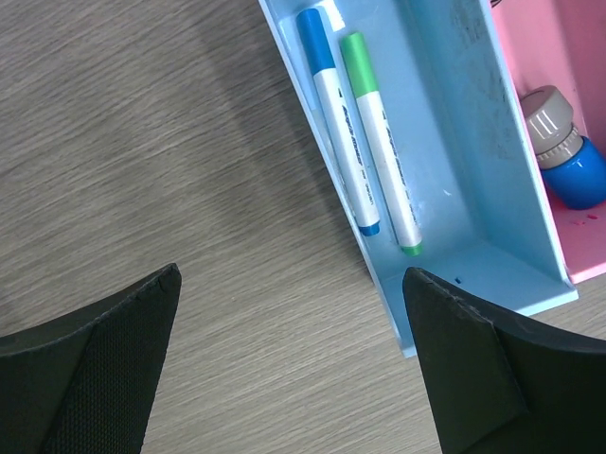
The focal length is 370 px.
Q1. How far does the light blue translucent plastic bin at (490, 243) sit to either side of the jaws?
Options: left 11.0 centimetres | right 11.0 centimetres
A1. right 11.0 centimetres

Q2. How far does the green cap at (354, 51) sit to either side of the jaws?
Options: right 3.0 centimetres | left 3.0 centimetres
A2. right 3.0 centimetres

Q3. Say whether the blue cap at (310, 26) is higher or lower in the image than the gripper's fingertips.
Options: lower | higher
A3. higher

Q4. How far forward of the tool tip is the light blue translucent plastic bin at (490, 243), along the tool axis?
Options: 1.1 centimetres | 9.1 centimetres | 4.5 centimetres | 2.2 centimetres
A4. 4.5 centimetres

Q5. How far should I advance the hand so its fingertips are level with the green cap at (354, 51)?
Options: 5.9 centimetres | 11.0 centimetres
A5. 11.0 centimetres

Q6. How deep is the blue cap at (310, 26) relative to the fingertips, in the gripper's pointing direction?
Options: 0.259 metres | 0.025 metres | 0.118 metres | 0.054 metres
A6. 0.118 metres

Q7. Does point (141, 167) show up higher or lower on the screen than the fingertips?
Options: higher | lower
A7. higher

